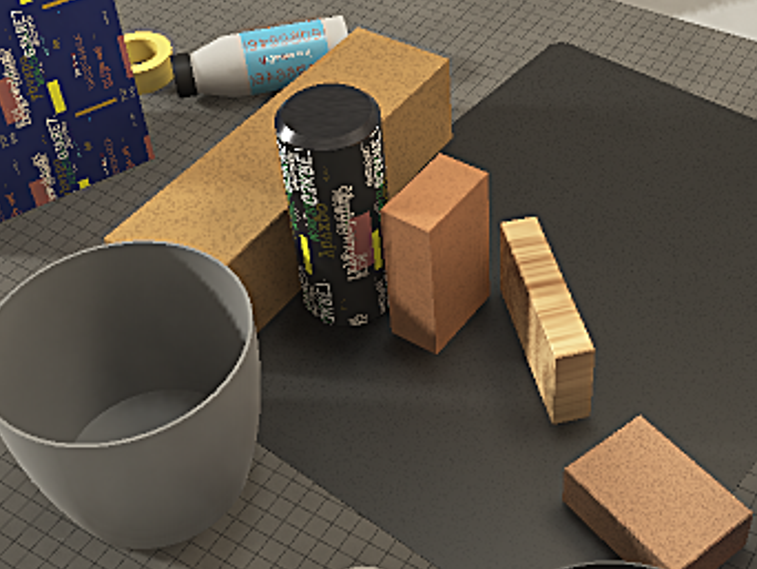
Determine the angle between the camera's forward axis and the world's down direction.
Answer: 45 degrees
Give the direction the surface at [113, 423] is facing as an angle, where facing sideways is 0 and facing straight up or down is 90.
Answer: 90 degrees
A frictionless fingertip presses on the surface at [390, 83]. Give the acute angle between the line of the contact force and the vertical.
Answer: 0 degrees
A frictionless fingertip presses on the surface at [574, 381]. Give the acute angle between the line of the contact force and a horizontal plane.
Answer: 0 degrees
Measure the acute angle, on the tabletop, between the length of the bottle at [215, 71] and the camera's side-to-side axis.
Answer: 13 degrees
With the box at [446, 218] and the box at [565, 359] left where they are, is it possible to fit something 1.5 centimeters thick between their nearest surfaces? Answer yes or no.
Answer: No
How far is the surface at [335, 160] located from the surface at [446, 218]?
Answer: 6.3 centimeters
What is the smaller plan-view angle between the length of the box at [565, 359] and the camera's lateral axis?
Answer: 79 degrees
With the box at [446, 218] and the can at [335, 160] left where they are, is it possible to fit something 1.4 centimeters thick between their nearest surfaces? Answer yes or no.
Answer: No
